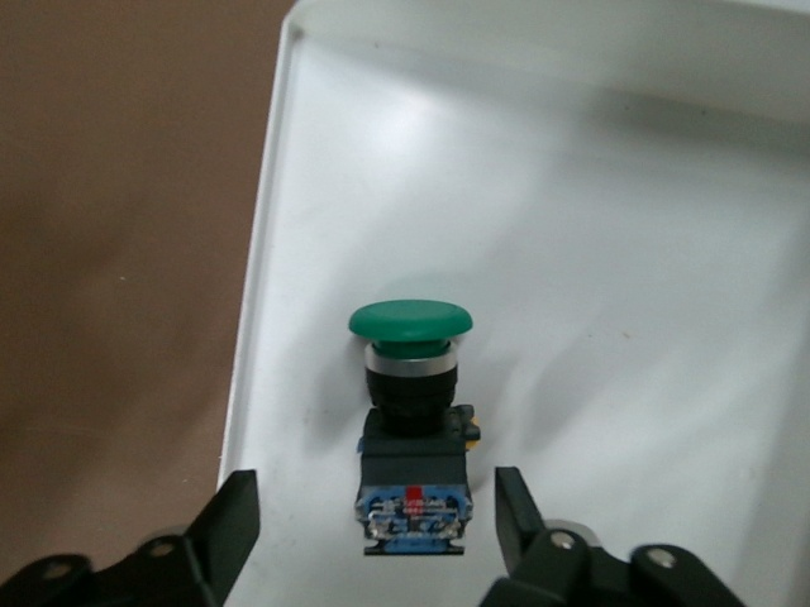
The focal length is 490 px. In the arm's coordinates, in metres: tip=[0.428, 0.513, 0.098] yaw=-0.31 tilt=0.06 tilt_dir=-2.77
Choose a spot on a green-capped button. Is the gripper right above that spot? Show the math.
Green-capped button: pixel (409, 417)
Going straight down, the gripper lands at: (377, 474)
Offset right in the picture: about 0.011 m
Offset up in the picture: about 0.016 m
Picture right, in the arm's axes = (cos(yaw), sin(yaw)) = (cos(-0.31), sin(-0.31)) = (0.952, -0.305)
Picture up, in the arm's axes = (-sin(yaw), cos(yaw)) = (0.305, 0.952)
Move = offset right * picture right + offset up * picture up = 0.011 * (0.952, -0.305) + 0.016 * (0.305, 0.952) = (0.015, 0.012) m
Goal = tip + move = (0.428, 0.513) + (0.015, 0.012) = (0.443, 0.525) m
Length of the move = sqrt(0.015^2 + 0.012^2) = 0.019 m
Lined up (within 0.02 m)? 0.019 < 0.02, so yes
